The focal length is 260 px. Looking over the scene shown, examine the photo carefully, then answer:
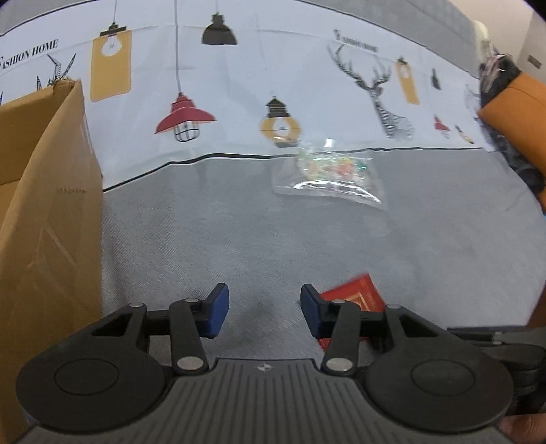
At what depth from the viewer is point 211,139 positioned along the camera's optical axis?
30.5 centimetres

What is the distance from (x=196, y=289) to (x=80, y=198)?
5.00 inches

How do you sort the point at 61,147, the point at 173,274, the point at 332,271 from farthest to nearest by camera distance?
the point at 332,271 → the point at 173,274 → the point at 61,147

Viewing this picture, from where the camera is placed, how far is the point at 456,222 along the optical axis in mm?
323

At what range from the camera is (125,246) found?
21.7 centimetres

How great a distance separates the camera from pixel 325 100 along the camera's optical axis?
37.7 cm

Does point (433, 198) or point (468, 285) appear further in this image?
point (433, 198)

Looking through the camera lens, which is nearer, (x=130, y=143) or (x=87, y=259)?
(x=87, y=259)

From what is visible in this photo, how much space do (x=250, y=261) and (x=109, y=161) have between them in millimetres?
212

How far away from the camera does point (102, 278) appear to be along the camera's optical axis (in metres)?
0.192

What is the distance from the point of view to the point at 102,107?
252mm

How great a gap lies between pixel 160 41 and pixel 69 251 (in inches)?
12.37

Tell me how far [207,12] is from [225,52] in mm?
86

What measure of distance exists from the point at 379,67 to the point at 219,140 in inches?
16.10

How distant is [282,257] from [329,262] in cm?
4.8

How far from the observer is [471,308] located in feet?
0.756

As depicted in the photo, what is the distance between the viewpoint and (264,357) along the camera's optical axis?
0.593 feet

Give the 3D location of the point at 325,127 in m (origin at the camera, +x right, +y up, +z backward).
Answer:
(0.090, 0.155, -0.370)

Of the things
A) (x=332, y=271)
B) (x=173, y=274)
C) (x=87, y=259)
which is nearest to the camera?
(x=87, y=259)

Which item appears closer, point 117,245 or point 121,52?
point 117,245

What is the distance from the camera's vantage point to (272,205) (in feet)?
0.904

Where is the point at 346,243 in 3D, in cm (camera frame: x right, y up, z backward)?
(8.4, -1.7, -26.2)

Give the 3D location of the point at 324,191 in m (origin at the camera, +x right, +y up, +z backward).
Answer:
(0.070, 0.043, -0.302)
